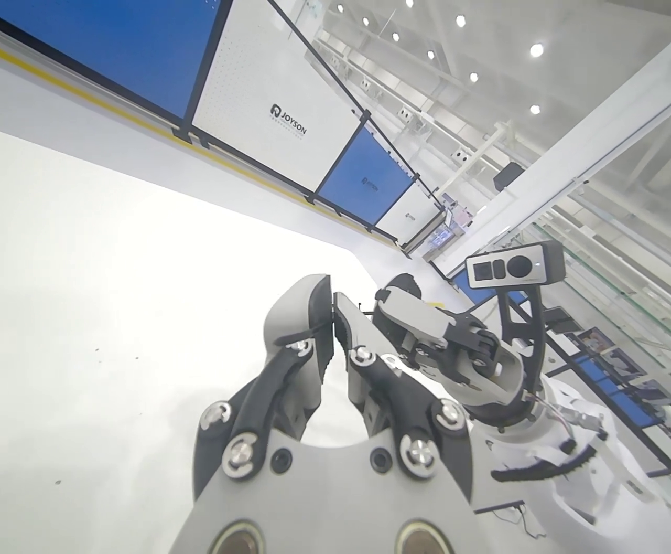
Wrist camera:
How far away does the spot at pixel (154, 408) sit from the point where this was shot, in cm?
about 20.1 cm
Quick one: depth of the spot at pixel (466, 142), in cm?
about 403.0 cm
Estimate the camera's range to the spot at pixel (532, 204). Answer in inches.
about 108.8 in
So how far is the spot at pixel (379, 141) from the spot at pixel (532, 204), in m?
about 1.992 m
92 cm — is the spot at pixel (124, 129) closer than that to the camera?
no
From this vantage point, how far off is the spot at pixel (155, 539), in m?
about 0.150 m
